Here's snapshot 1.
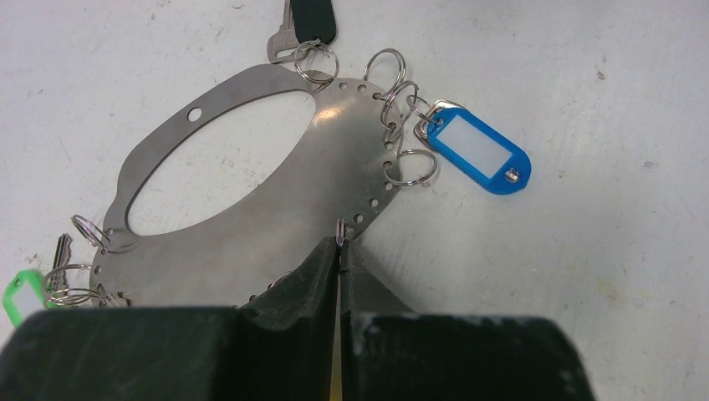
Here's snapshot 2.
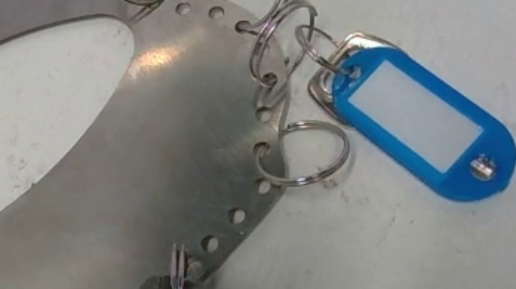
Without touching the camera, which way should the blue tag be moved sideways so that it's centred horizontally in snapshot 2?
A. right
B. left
B.
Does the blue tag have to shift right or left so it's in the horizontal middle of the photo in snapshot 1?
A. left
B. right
A.
